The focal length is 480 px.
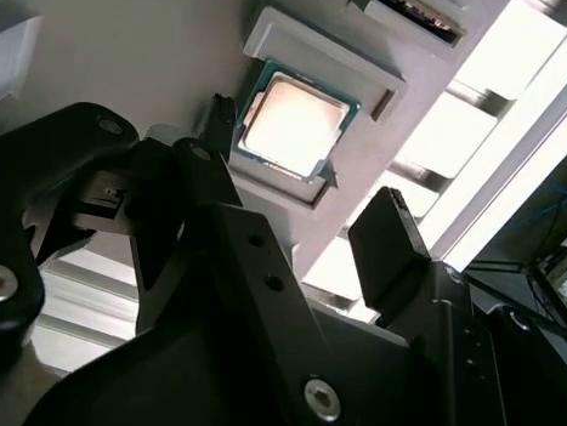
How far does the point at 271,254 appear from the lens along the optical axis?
0.087m

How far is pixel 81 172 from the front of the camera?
9.3cm

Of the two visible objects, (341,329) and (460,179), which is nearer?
(341,329)

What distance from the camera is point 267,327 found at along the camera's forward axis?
7.1 cm

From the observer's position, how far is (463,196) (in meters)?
0.216

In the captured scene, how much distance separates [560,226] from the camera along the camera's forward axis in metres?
1.260

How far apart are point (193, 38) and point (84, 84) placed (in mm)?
45

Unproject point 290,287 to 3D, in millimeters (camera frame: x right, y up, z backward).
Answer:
(1, -13, -82)

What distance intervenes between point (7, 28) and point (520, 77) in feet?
0.604

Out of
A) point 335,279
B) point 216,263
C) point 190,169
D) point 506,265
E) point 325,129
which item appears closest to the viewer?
point 216,263

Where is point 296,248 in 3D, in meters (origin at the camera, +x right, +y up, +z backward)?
(0.006, -0.016, -0.221)

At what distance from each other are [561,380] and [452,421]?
0.130 feet

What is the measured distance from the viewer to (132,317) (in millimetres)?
253

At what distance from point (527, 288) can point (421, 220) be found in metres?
1.260

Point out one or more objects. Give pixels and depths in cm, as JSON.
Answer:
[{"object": "cpu", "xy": [293, 126], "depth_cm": 17.3}]

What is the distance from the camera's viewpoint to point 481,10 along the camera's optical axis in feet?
0.540

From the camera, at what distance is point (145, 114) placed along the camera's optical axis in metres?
0.182

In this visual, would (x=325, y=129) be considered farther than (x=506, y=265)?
No
